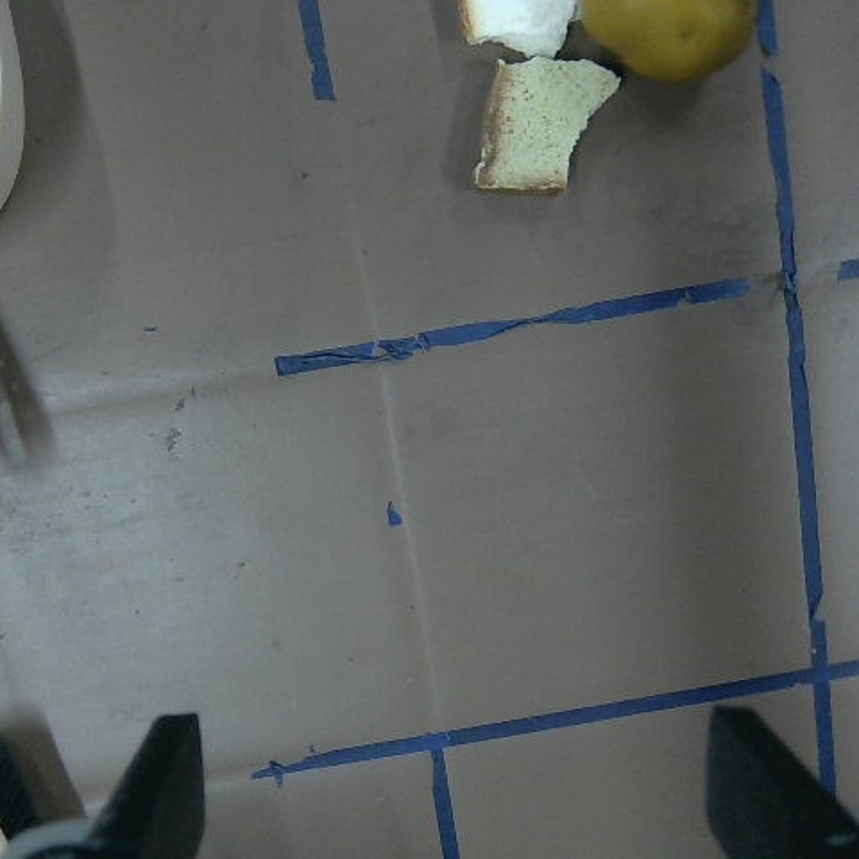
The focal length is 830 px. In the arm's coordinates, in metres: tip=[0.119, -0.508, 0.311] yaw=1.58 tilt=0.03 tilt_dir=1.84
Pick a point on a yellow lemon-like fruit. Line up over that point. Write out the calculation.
Yellow lemon-like fruit: pixel (668, 40)
Where the gripper would land: (396, 473)
Gap right in the image ≈ 0.133 m
Gap up in the image ≈ 0.214 m
Image right, in the arm's axes = (cos(yaw), sin(yaw)) = (cos(1.58), sin(1.58)) = (-0.009, 1.000)
Image up, in the arm's axes = (-sin(yaw), cos(yaw)) = (-1.000, -0.009)
Move = gap right × image right + gap up × image up = 0.133 × (-0.009, 1.000) + 0.214 × (-1.000, -0.009) = (-0.215, 0.131) m
New position = tip + move = (0.119, -0.508) + (-0.215, 0.131) = (-0.096, -0.377) m
Distance to move = √((-0.215)² + 0.131²) = 0.252 m
Lined up before moving (within 0.02 m)? 0.252 ≥ 0.02, so no
